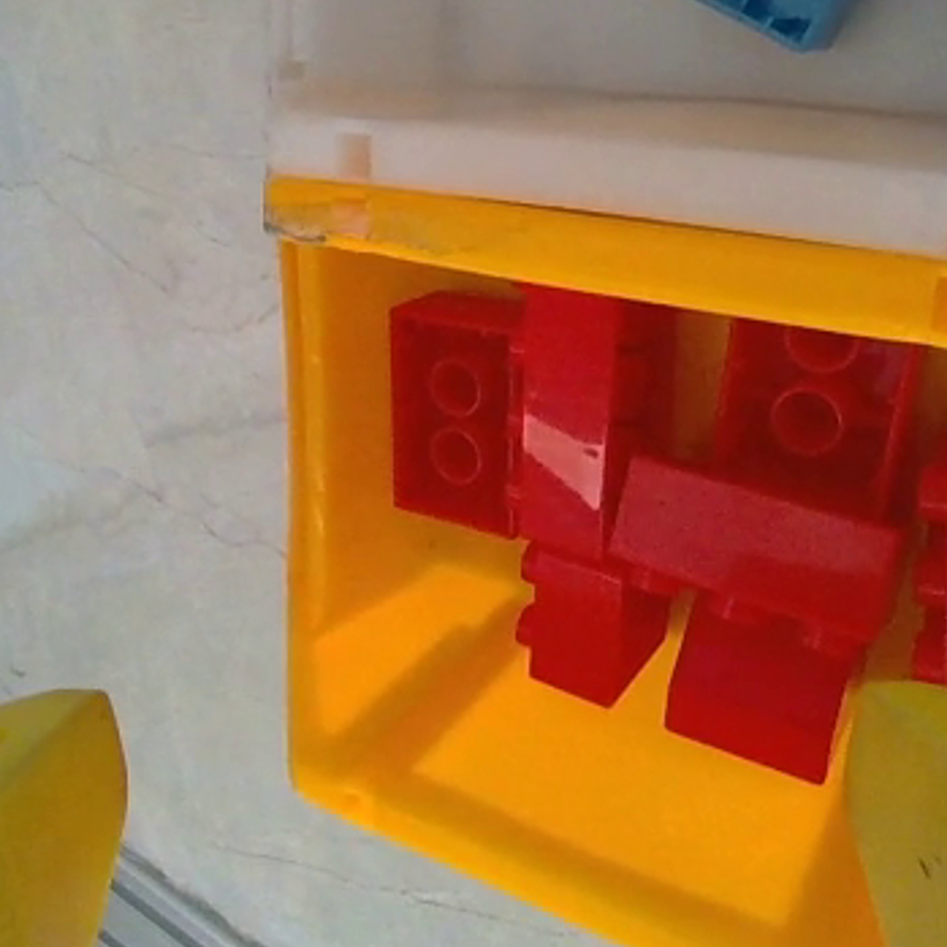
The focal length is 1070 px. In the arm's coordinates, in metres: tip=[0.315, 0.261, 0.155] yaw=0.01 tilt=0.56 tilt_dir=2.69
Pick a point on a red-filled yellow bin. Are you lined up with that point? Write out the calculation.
Red-filled yellow bin: pixel (321, 584)
Going straight down, the gripper lands at: (793, 415)
Offset right in the picture ≈ -0.100 m
Offset up in the picture ≈ -0.050 m
Picture right, in the arm's axes = (cos(yaw), sin(yaw)) = (cos(0.01), sin(0.01)) = (1.000, 0.010)
Picture up, in the arm's axes = (-sin(yaw), cos(yaw)) = (-0.010, 1.000)
Move = offset right * picture right + offset up * picture up = -0.100 * (1.000, 0.010) + (-0.050) * (-0.010, 1.000) = (-0.100, -0.051) m
Target = tip + move = (0.315, 0.261) + (-0.100, -0.051) = (0.215, 0.210) m
Length of the move = sqrt((-0.100)^2 + (-0.051)^2) = 0.112 m
Lined up (within 0.02 m)? 0.112 >= 0.02, so no
